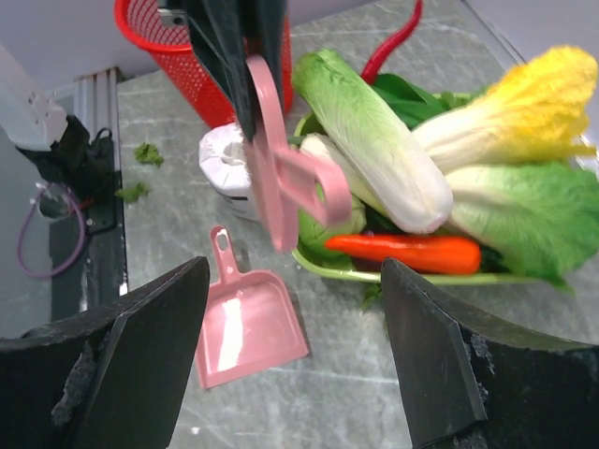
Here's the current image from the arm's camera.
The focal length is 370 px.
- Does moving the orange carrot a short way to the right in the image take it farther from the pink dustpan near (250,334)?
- yes
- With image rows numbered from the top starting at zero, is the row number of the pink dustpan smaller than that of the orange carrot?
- no
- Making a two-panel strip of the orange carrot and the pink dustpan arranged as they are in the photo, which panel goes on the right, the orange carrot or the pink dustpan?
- the orange carrot
